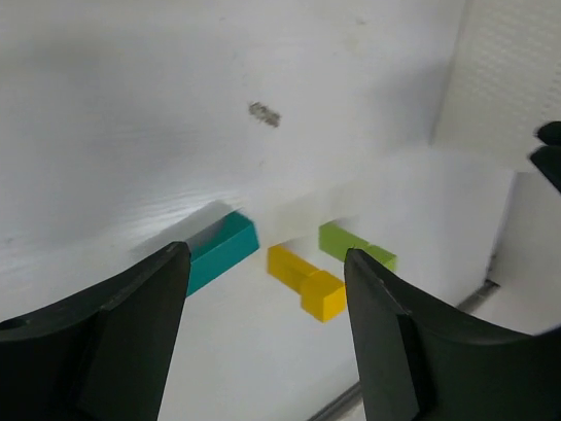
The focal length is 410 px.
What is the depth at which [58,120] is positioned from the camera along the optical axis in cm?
20.5

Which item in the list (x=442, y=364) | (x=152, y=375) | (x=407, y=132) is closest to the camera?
(x=442, y=364)

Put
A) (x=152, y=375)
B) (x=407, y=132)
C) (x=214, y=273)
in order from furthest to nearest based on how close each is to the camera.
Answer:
1. (x=407, y=132)
2. (x=214, y=273)
3. (x=152, y=375)

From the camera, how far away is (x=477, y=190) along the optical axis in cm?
60.0

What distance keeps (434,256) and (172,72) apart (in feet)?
1.550

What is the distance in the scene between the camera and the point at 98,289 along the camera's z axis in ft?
0.323

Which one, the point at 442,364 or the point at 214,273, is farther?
the point at 214,273

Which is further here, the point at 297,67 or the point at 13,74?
the point at 297,67

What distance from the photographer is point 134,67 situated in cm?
22.0

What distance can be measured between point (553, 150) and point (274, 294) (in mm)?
242

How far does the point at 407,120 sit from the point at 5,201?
13.90 inches

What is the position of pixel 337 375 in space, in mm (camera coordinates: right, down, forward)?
(72, 209, 511)

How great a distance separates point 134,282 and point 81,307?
0.69 inches

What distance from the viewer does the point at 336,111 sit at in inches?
13.35

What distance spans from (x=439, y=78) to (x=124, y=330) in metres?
0.425

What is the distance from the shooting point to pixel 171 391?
32.8cm

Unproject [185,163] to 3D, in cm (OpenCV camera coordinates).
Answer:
(-6.1, -3.1, 26.2)

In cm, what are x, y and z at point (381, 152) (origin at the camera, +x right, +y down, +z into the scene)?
(10.1, -5.8, 40.4)

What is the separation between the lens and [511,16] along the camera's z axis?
383 millimetres

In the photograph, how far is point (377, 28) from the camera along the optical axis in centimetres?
33.6

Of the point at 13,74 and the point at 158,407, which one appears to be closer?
the point at 158,407

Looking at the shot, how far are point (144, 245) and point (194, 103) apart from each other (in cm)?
9.7

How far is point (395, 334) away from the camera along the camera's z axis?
0.271ft
